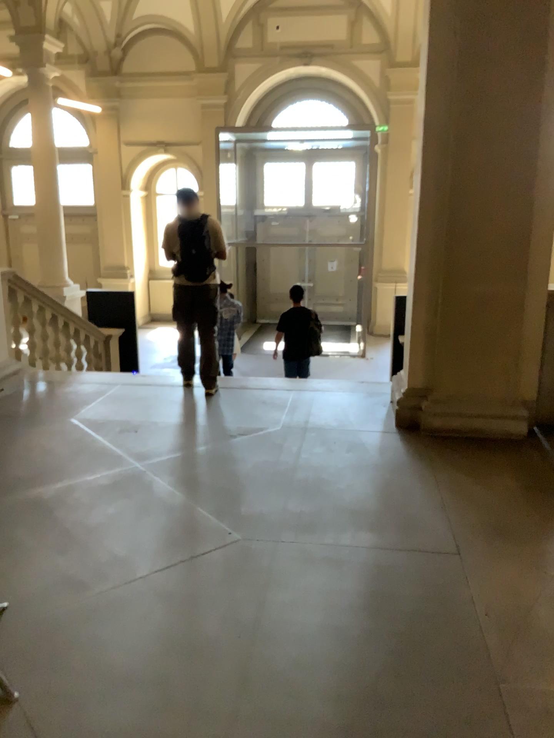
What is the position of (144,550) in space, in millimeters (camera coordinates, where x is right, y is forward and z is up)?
(-612, 2877, -884)

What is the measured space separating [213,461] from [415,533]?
1431 millimetres

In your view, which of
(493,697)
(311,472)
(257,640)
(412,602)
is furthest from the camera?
(311,472)

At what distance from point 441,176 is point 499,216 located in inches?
18.5

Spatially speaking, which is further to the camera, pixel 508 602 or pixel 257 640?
pixel 508 602

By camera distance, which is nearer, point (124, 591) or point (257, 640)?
point (257, 640)

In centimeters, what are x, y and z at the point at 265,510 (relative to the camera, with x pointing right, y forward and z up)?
(-6, 329, -80)

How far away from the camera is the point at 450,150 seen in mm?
4094

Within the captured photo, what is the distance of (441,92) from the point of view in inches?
160

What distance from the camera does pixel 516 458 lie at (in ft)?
13.1

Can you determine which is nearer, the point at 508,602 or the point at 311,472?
the point at 508,602

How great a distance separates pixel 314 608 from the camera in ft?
8.08

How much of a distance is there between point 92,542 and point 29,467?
1.10 metres

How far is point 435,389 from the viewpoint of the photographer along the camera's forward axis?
451 centimetres

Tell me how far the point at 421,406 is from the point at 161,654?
2836 millimetres

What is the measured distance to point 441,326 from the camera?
14.4ft

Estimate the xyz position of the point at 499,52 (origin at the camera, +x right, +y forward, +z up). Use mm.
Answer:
(1419, 3928, 1964)

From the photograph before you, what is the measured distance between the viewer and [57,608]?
244cm

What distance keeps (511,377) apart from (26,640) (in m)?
3.46

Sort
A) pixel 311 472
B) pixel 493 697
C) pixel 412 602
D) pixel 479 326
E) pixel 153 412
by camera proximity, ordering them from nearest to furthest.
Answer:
pixel 493 697, pixel 412 602, pixel 311 472, pixel 479 326, pixel 153 412

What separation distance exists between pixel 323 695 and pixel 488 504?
1677 millimetres

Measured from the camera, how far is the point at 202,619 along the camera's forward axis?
239 cm

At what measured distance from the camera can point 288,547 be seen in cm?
292
